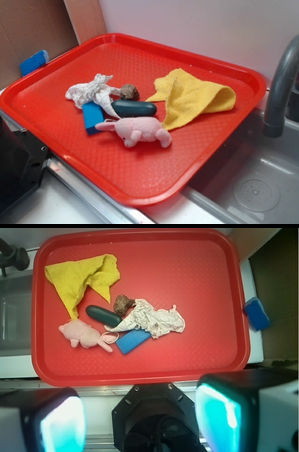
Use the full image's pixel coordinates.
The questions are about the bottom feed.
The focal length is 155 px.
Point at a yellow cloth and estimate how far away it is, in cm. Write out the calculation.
Location: (82, 279)
Edge pixels: (58, 293), (119, 279)
Size in the image = √((119 − 58)² + (293 − 279)²) = 63 px
True size ≈ 11.6 cm
Depth = focal length × true size ÷ size in the image = 155 × 11.6 ÷ 63 = 28.5 cm
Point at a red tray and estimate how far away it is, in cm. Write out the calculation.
Location: (205, 297)
Edge pixels: (32, 311), (243, 300)
Size in the image = √((243 − 32)² + (311 − 300)²) = 211 px
True size ≈ 39.8 cm
Depth = focal length × true size ÷ size in the image = 155 × 39.8 ÷ 211 = 29.2 cm
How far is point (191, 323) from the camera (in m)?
0.289
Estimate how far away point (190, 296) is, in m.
0.293
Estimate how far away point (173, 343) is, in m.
0.285
